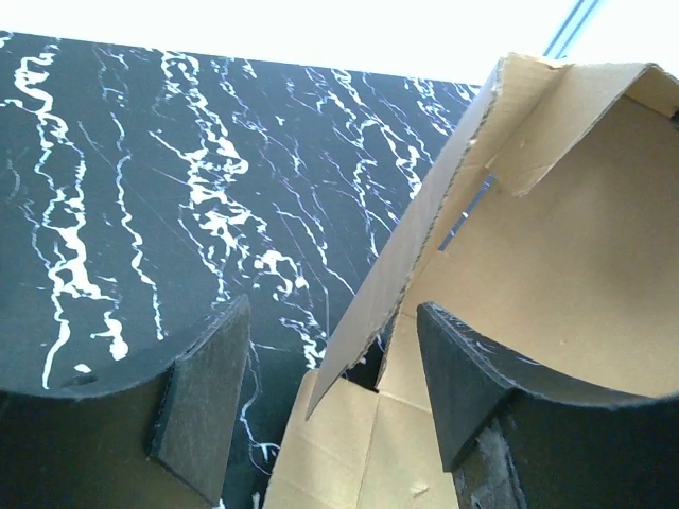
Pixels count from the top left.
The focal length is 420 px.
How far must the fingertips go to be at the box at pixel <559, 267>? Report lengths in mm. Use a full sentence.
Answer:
The Euclidean distance from the gripper fingertips to the box at pixel <559, 267> is 164 mm.
